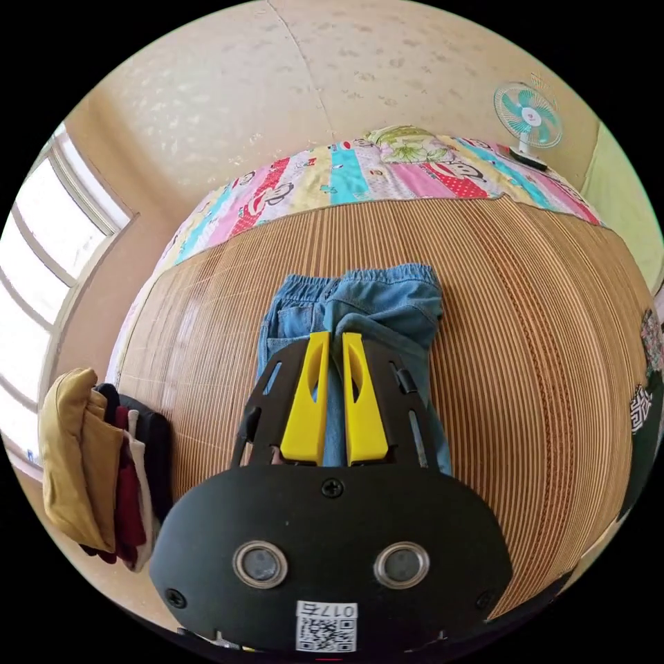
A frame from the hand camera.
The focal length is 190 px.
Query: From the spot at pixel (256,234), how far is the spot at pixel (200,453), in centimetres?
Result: 46.5 centimetres
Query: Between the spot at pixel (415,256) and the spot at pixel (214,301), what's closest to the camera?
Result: the spot at pixel (415,256)
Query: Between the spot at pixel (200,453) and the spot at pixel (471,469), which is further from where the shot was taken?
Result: the spot at pixel (200,453)
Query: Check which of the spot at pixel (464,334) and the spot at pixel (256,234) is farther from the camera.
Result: the spot at pixel (256,234)
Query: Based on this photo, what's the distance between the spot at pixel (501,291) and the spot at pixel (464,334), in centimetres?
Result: 10.1 centimetres
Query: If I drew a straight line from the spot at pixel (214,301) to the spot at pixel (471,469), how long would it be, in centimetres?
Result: 48.3 centimetres
